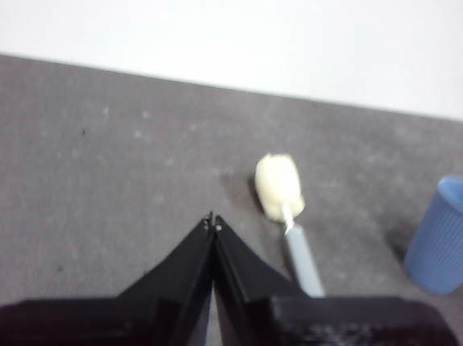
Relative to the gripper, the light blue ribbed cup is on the right.
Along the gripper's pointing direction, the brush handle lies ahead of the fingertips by 21.6cm.
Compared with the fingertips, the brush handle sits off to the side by 8.9cm to the right.
